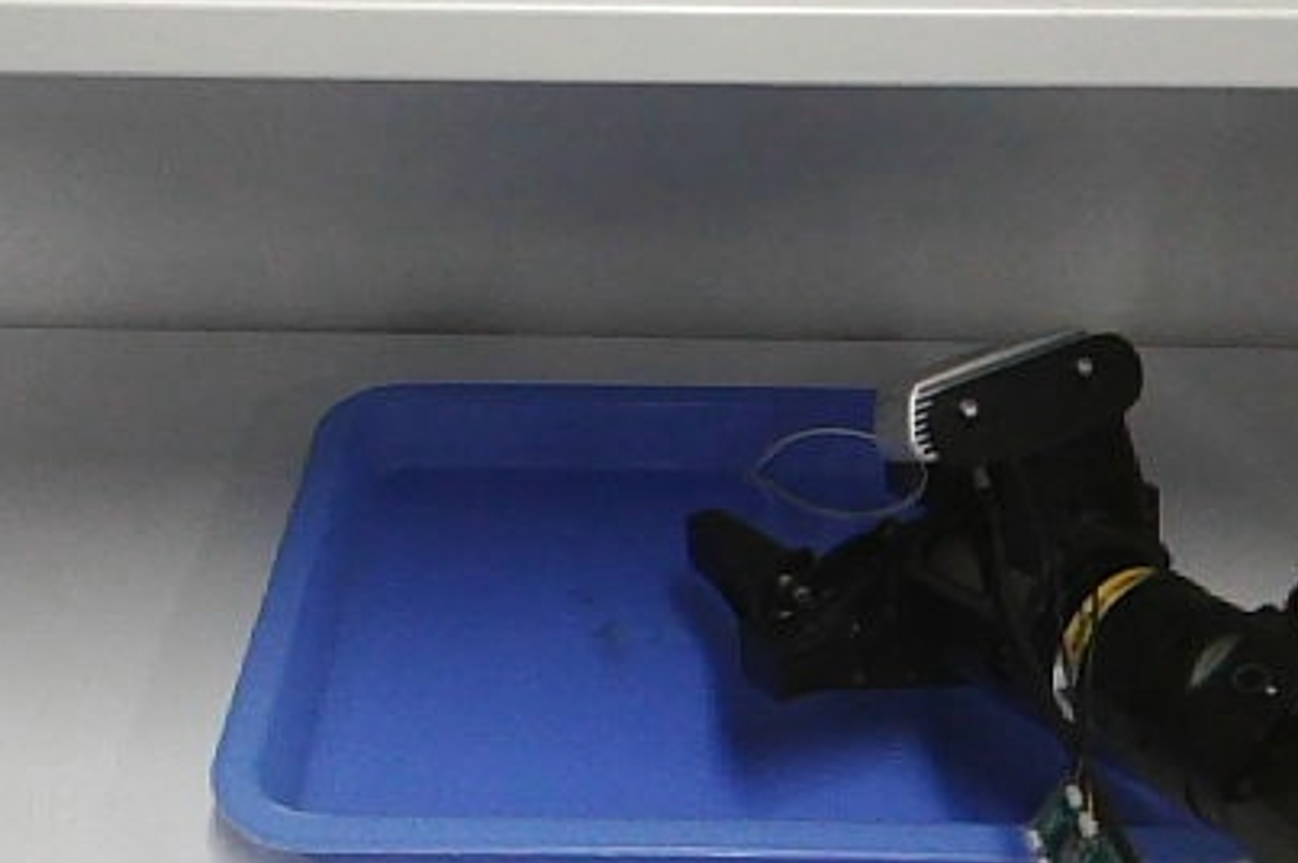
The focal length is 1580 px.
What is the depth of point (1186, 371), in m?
0.78
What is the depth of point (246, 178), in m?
0.79
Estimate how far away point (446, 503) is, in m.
0.68
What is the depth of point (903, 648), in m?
0.50
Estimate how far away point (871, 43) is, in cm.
37.4
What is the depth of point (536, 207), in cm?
79.7
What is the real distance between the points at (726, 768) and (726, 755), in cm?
0.7
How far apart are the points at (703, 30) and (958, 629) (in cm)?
21.4
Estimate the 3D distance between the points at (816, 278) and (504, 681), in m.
0.31
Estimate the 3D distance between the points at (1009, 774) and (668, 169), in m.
0.35
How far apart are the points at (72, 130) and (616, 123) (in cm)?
26.8
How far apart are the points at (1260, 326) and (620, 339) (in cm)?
33.0
